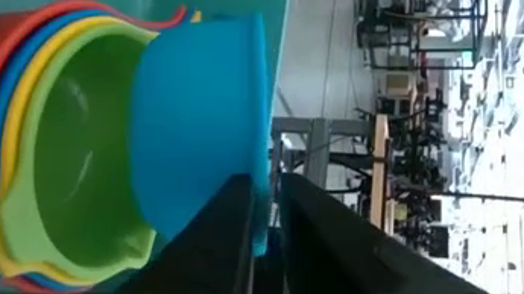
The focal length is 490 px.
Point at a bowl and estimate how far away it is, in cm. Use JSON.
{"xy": [199, 106], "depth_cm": 11.4}
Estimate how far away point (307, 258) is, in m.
0.083
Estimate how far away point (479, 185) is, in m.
3.696
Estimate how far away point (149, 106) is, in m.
0.116
